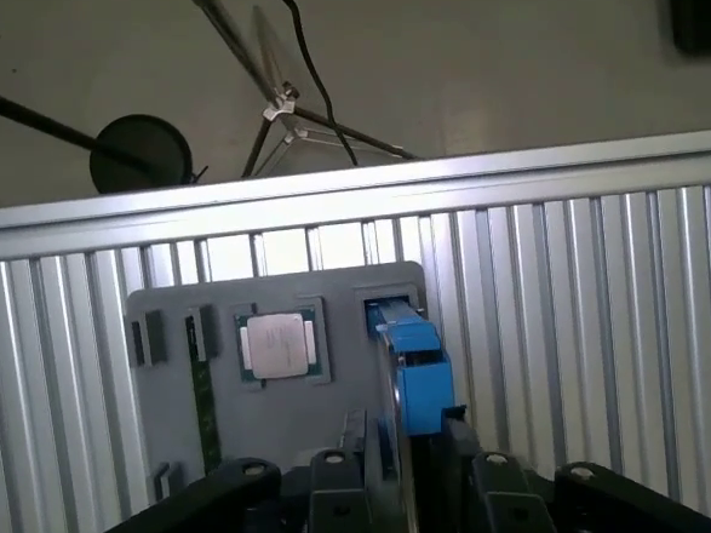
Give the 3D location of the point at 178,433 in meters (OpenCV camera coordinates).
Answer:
(-0.123, 0.116, 0.331)

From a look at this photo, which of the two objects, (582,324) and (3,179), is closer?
(582,324)

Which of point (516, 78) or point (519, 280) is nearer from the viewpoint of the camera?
point (519, 280)

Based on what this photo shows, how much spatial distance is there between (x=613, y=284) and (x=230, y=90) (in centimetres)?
104.0

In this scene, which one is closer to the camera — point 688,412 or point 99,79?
point 688,412

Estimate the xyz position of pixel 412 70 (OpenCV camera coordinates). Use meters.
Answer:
(0.137, -0.469, 1.157)

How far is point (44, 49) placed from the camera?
1.16 meters

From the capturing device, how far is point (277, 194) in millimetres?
338

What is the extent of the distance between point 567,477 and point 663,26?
1.41 meters

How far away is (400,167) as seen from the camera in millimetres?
336

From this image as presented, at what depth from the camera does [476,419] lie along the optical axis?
332 millimetres

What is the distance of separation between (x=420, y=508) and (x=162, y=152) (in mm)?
1092

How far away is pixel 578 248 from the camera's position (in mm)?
335

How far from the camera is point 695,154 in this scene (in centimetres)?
33.6

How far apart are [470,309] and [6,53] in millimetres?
1346

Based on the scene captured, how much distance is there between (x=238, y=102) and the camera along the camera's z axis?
3.769ft

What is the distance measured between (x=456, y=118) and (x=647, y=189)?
2.841 ft

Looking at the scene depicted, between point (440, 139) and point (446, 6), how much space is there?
33.2 centimetres

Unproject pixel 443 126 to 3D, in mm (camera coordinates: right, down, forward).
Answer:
(211, -333, 1147)

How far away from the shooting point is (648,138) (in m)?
0.34

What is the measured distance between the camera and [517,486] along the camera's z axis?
96 mm
